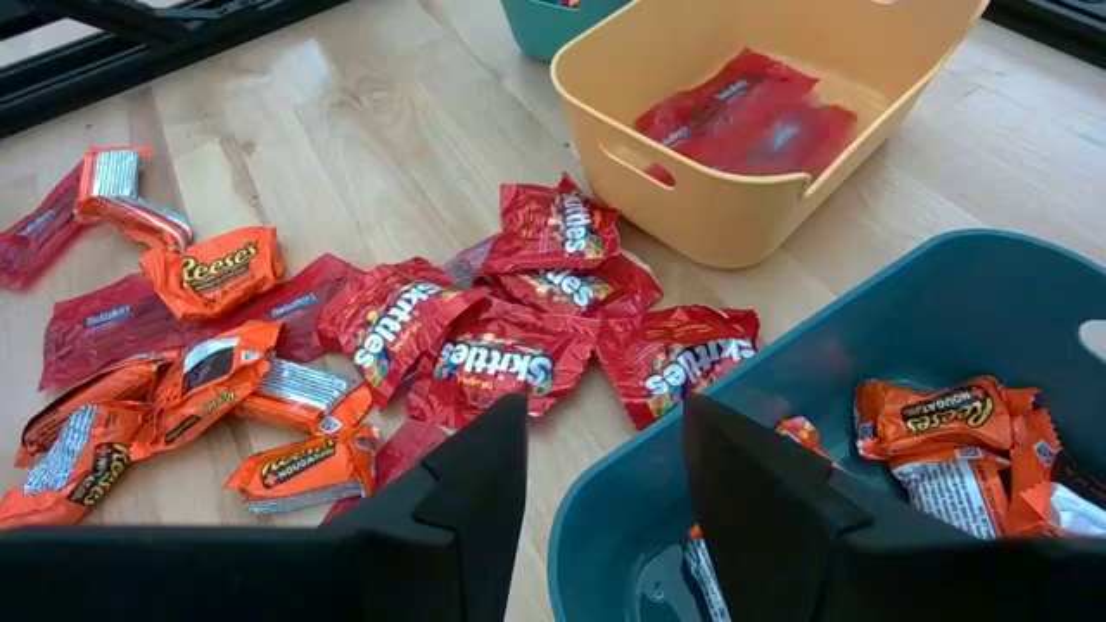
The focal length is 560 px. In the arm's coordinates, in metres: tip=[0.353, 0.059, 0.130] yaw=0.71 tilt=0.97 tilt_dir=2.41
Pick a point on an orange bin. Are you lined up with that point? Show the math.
Orange bin: at (873, 45)
Spot straight below the gripper: (644, 547)
Gap right in the image ~ 0.160 m
Gap up in the image ~ 0.278 m
Image right, in the arm's axes = (cos(yaw), sin(yaw)) = (cos(0.71), sin(0.71)) = (0.758, 0.652)
Image up, in the arm's axes = (-sin(yaw), cos(yaw)) = (-0.652, 0.758)
Move = gap right * image right + gap up * image up = 0.160 * (0.758, 0.652) + 0.278 * (-0.652, 0.758) = (-0.060, 0.315) m
Target = tip + move = (0.353, 0.059) + (-0.060, 0.315) = (0.293, 0.374) m
Distance to move = sqrt((-0.060)**2 + 0.315**2) = 0.321 m
Lined up (within 0.02 m)? 0.321 >= 0.02, so no
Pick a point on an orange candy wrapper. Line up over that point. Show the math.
Orange candy wrapper: at (209, 277)
Spot straight below the gripper: (644, 547)
Gap right in the image ~ -0.230 m
Gap up in the image ~ 0.146 m
Image right, in the arm's axes = (cos(yaw), sin(yaw)) = (cos(0.71), sin(0.71)) = (0.758, 0.652)
Image up, in the arm's axes = (-sin(yaw), cos(yaw)) = (-0.652, 0.758)
Move = gap right * image right + gap up * image up = -0.230 * (0.758, 0.652) + 0.146 * (-0.652, 0.758) = (-0.270, -0.039) m
Target = tip + move = (0.353, 0.059) + (-0.270, -0.039) = (0.083, 0.020) m
Distance to move = sqrt((-0.270)**2 + (-0.039)**2) = 0.273 m
Lined up before the move (within 0.02 m)? 0.273 >= 0.02, so no
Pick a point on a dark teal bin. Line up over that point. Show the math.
Dark teal bin: at (977, 308)
Spot straight below the gripper: (644, 547)
Gap right in the image ~ 0.133 m
Gap up in the image ~ 0.077 m
Image right, in the arm's axes = (cos(yaw), sin(yaw)) = (cos(0.71), sin(0.71)) = (0.758, 0.652)
Image up, in the arm's axes = (-sin(yaw), cos(yaw)) = (-0.652, 0.758)
Move = gap right * image right + gap up * image up = 0.133 * (0.758, 0.652) + 0.077 * (-0.652, 0.758) = (0.051, 0.145) m
Target = tip + move = (0.353, 0.059) + (0.051, 0.145) = (0.404, 0.204) m
Distance to move = sqrt(0.051**2 + 0.145**2) = 0.154 m
Lined up before the move (within 0.02 m)? 0.154 >= 0.02, so no
